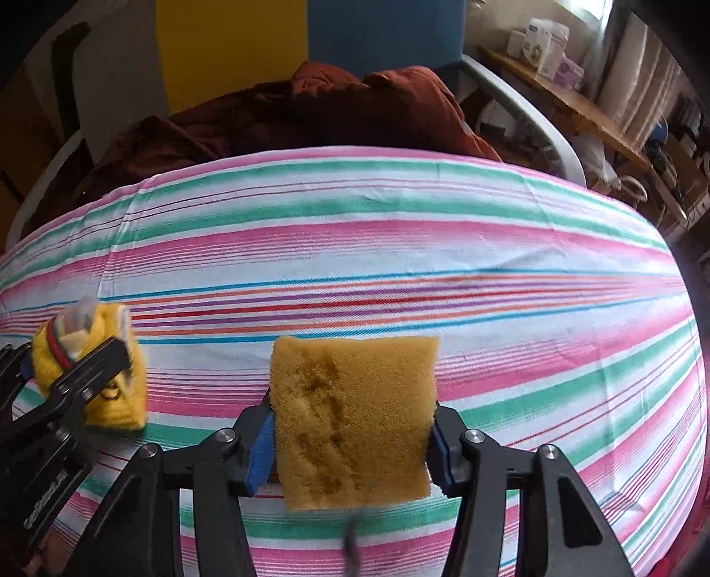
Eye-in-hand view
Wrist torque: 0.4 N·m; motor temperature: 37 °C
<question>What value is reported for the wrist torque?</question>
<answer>0.4 N·m</answer>
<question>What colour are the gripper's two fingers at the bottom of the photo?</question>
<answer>The gripper's two fingers are black.</answer>
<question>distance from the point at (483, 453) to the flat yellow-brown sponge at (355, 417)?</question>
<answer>4.6 cm</answer>
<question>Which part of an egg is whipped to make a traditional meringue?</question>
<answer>The egg white</answer>
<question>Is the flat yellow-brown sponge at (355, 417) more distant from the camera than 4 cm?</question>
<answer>yes</answer>
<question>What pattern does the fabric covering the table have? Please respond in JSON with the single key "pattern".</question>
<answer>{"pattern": "striped"}</answer>
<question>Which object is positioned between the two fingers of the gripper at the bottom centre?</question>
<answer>A yellow-brown sponge is between the two fingers of the gripper.</answer>
